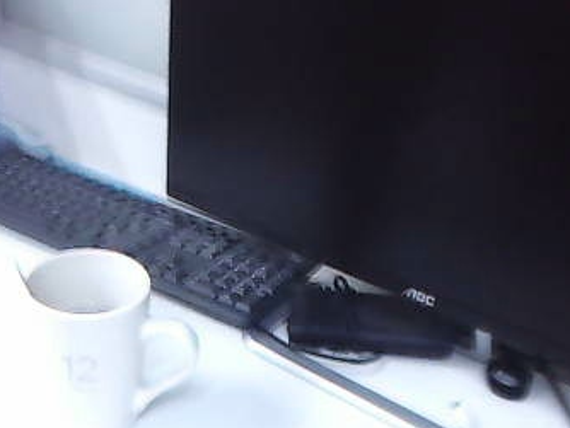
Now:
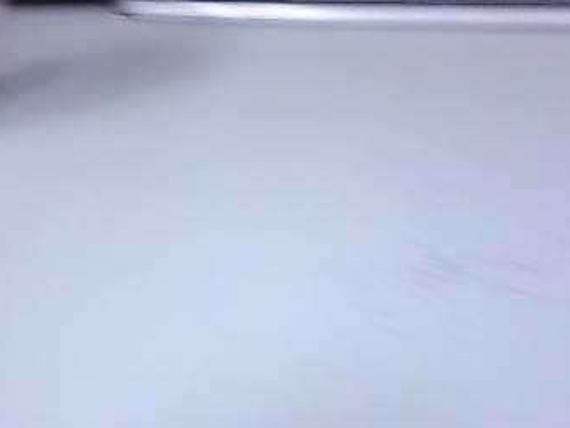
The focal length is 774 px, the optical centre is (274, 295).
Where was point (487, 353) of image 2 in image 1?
out of view
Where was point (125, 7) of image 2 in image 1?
[247, 336]
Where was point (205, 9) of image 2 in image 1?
[303, 369]
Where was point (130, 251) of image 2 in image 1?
out of view
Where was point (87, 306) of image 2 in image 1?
out of view
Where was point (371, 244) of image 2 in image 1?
out of view
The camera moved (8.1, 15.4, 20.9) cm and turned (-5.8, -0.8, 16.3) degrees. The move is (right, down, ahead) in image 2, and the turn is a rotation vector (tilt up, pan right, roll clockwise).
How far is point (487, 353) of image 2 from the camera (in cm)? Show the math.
In image 1: out of view, so can't triangulate
Estimated depth: about 21.1 cm
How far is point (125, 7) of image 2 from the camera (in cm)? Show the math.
In image 1: (247, 336)
Lens distortion: small
Corrected for the turn = (247, 336) rotated by (5.8, 0.8, -16.3) degrees = (259, 263)
Shift in y = 263 - 7 = 256 px
Pixels from centre = 263 - 295 = -32 px
Depth = (focal length * move down - pixels from centre * move ahead) / shift = (774 * 15.4 - (-32) * 20.9) / 256 = (11919.6 - (-668.8)) / 256 = 12588.4 / 256 = 49.2 cm
